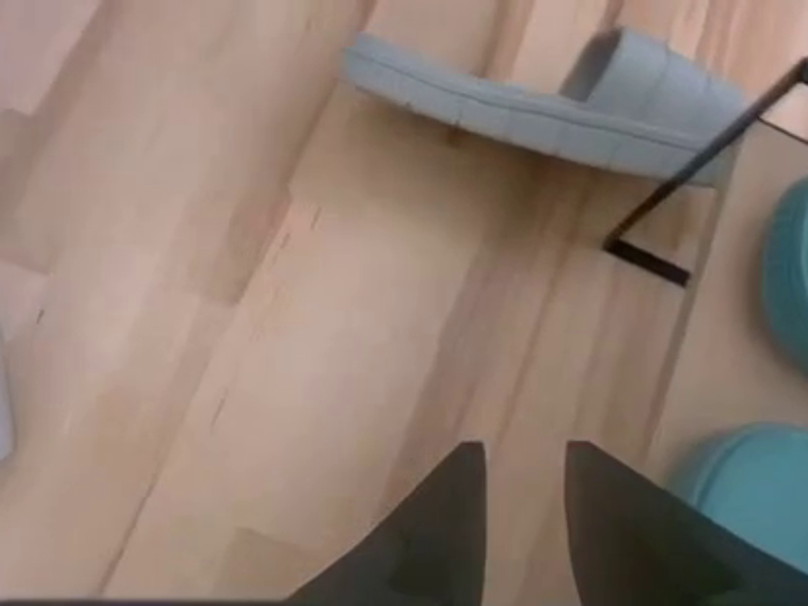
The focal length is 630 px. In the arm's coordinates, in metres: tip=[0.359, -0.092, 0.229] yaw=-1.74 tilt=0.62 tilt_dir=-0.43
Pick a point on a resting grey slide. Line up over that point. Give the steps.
Resting grey slide: pixel (639, 107)
Spot straight below the gripper: (411, 491)
Gap right in the image ≈ 0.097 m
Gap up in the image ≈ 0.179 m
Image right, in the arm's axes = (cos(yaw), sin(yaw)) = (cos(-1.74), sin(-1.74)) = (-0.168, -0.986)
Image up, in the arm's axes = (-sin(yaw), cos(yaw)) = (0.986, -0.168)
Move = gap right × image right + gap up × image up = 0.097 × (-0.168, -0.986) + 0.179 × (0.986, -0.168) = (0.160, -0.126) m
New position = tip + move = (0.359, -0.092) + (0.160, -0.126) = (0.519, -0.218) m
Length of the move = √(0.160² + (-0.126)²) = 0.204 m
Lined up already (within 0.02 m)? 0.204 ≥ 0.02, so no
